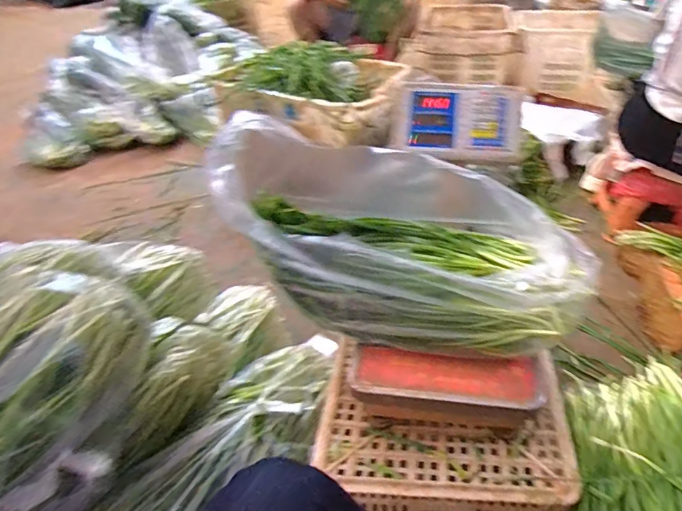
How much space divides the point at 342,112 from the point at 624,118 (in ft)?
2.660

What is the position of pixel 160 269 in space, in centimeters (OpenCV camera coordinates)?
(-35.6, 2.5, 95.3)

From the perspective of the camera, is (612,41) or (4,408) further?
(612,41)

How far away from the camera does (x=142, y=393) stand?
28.20 inches

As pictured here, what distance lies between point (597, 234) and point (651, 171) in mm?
228

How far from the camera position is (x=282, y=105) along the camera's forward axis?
154.1cm

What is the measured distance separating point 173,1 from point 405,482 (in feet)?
7.546

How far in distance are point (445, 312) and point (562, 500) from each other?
0.302 meters

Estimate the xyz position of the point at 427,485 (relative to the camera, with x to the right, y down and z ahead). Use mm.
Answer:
(128, 332, 646)

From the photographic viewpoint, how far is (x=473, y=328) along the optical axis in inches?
26.29

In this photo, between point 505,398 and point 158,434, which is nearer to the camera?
point 505,398

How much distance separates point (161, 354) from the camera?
2.527 feet

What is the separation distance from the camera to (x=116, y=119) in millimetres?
1889

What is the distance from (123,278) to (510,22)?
2099 millimetres

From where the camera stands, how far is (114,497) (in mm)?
694

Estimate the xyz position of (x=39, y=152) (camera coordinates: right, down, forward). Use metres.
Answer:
(-1.100, -0.384, 1.796)

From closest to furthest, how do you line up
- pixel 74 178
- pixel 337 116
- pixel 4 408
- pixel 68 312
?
pixel 4 408 → pixel 68 312 → pixel 337 116 → pixel 74 178

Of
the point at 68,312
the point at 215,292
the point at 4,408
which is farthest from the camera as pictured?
the point at 215,292

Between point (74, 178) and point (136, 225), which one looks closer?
point (136, 225)

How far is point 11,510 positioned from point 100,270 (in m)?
0.368

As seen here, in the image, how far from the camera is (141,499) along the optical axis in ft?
2.241

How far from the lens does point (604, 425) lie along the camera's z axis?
2.244 feet

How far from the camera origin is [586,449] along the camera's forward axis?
643 mm
